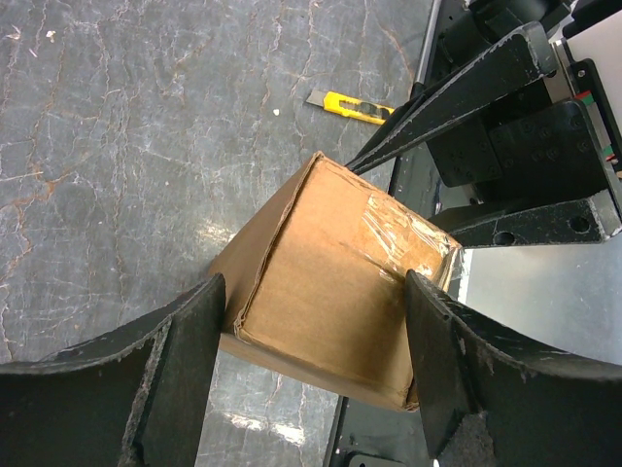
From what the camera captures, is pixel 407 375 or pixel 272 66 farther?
pixel 272 66

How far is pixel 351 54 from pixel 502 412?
0.457 metres

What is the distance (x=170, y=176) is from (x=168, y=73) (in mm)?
101

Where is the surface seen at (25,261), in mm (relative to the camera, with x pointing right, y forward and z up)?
(-218, 282, -20)

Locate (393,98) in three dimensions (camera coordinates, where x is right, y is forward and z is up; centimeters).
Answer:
(9.5, 47.0, 16.8)

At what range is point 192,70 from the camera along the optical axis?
0.366 m

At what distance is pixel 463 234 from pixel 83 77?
0.332m

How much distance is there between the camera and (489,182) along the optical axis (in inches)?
8.55

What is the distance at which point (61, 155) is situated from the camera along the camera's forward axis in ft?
1.000

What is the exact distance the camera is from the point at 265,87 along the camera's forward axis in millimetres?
397

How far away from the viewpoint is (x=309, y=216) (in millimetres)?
134

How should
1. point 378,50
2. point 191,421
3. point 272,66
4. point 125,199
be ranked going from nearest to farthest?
point 191,421 → point 125,199 → point 272,66 → point 378,50

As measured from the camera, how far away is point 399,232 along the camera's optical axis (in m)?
0.149

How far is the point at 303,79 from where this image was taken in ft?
1.374

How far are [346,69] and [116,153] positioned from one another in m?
0.272

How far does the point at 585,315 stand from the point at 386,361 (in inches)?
21.49

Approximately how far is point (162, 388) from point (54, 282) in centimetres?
26.1

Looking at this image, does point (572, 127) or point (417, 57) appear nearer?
point (572, 127)

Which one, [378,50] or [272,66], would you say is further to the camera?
[378,50]

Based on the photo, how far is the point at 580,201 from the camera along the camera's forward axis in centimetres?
15.8

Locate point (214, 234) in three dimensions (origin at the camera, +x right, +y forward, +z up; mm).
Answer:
(-93, 345, 0)

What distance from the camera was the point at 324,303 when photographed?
0.432ft

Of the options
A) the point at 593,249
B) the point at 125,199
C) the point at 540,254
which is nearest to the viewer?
the point at 125,199
